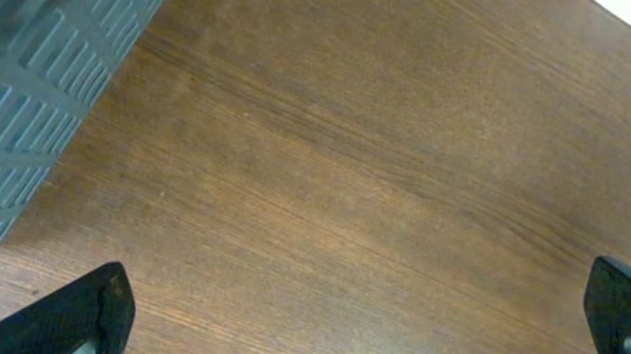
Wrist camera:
sideways move to the grey basket at (x=54, y=12) (m): left by 0.12
Tool tip up/down in camera frame to the grey basket at (x=54, y=12): up
remaining stroke from the fingertips to the grey basket at (x=54, y=12) (m): 0.11
